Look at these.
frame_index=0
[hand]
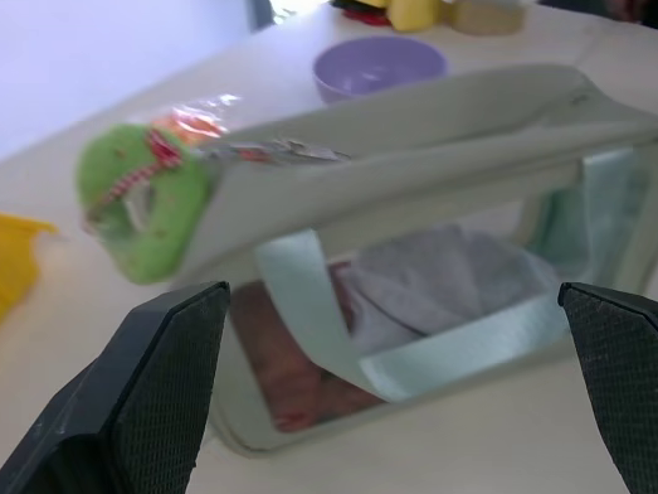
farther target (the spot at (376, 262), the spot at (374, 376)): the spot at (376, 262)
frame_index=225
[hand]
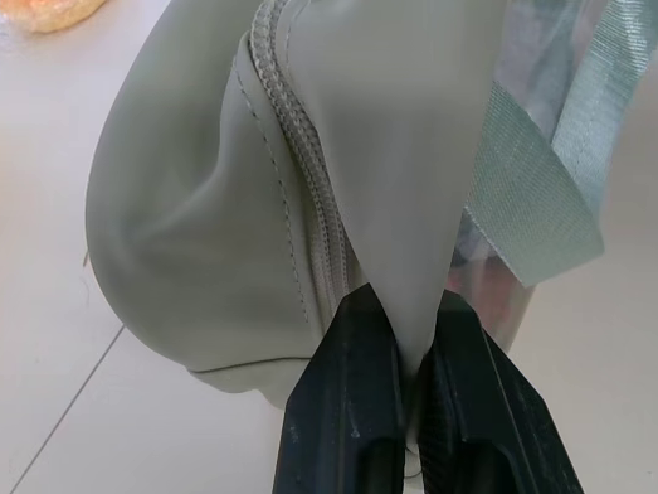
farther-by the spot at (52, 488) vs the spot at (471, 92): 164 mm
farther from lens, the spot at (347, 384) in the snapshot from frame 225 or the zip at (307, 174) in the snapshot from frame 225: the zip at (307, 174) in the snapshot from frame 225
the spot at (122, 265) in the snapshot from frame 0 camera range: 220 mm
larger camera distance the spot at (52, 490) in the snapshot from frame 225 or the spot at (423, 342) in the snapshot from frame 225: the spot at (52, 490) in the snapshot from frame 225
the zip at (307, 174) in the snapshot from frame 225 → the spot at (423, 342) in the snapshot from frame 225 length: 34 mm
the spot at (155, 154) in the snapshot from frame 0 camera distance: 223 mm
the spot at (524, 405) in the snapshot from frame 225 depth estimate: 63 mm
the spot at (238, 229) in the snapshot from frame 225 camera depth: 96 mm
